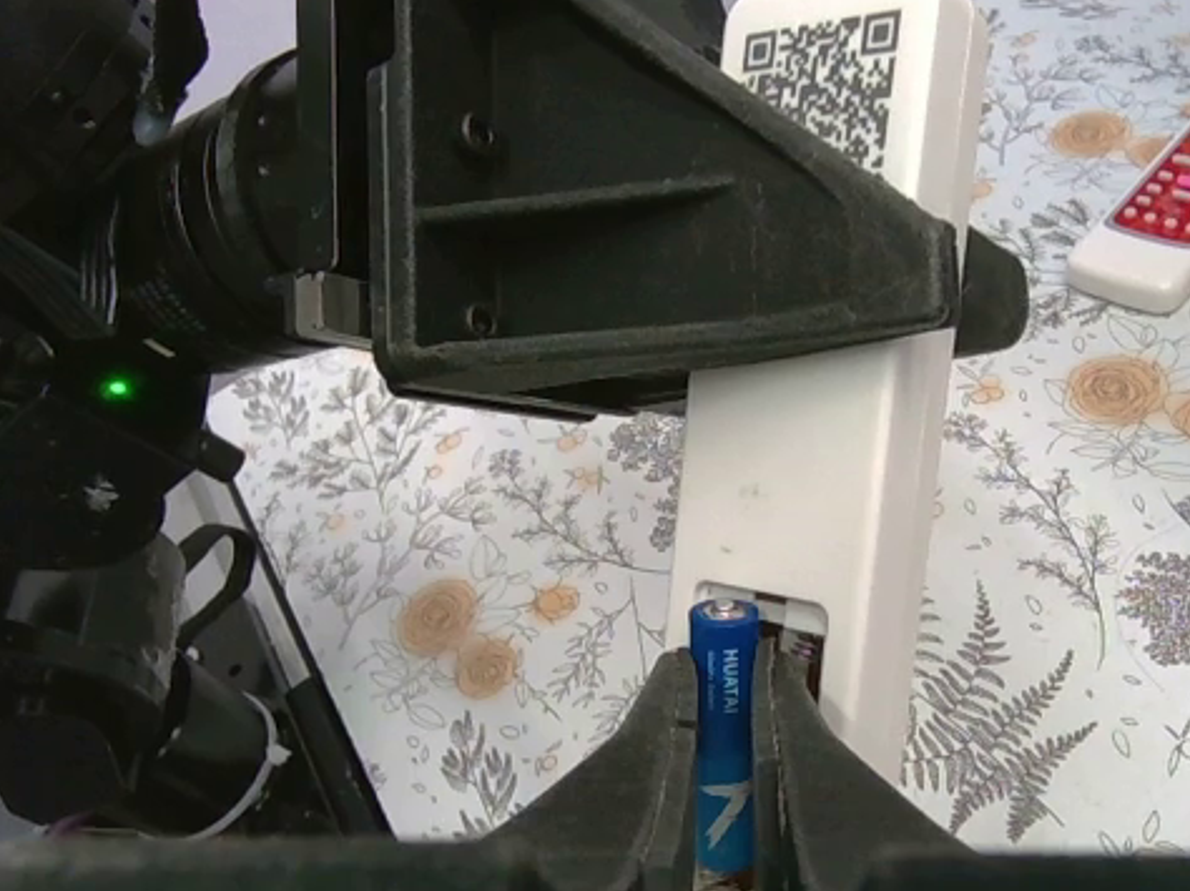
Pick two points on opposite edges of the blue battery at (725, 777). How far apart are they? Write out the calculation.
Physical size ≈ 4.0 cm
Endpoints: (725, 601), (725, 874)
Apparent size = 874 - 601 = 273 px
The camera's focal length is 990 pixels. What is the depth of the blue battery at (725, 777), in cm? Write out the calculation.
Distance from the camera = focal length × physical size / apparent size = 990 × 4.0 / 273 = 14.5 cm
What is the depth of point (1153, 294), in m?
0.416
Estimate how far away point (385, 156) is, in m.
0.150
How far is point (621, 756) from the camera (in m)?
0.102
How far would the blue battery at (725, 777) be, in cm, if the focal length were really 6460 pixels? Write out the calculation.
Distance from the camera = focal length × physical size / apparent size = 6460 × 4.0 / 273 = 94.7 cm
